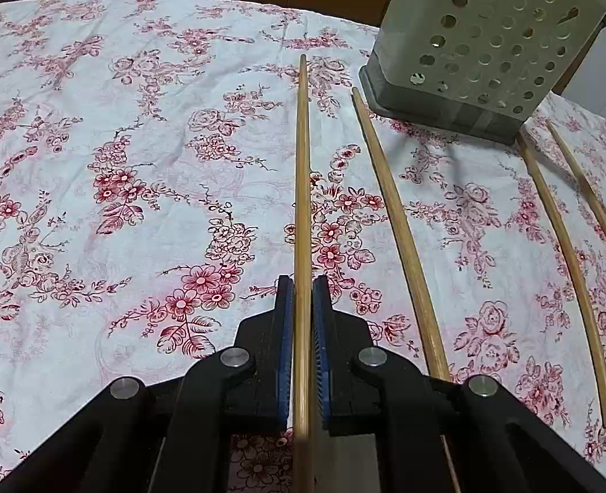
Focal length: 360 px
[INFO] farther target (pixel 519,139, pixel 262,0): pixel 262,0
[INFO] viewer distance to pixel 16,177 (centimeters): 13
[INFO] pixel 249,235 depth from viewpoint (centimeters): 15
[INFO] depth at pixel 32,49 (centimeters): 18
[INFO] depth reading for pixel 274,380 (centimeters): 7
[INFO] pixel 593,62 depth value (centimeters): 121
